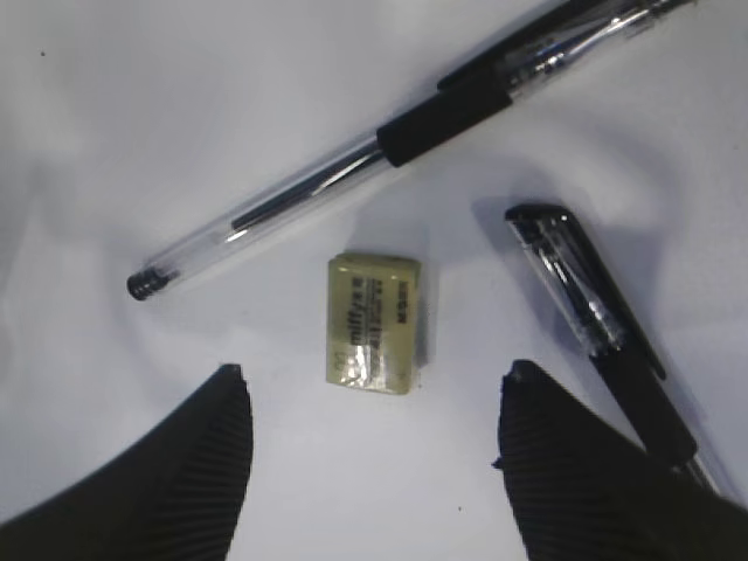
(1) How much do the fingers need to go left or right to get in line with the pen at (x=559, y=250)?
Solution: Approximately 4.2cm to the right.
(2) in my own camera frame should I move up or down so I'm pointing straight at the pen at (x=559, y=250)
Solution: Head up to aim at the pen at (x=559, y=250).
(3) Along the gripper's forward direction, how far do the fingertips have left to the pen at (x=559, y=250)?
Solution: Looks like 1.6cm.
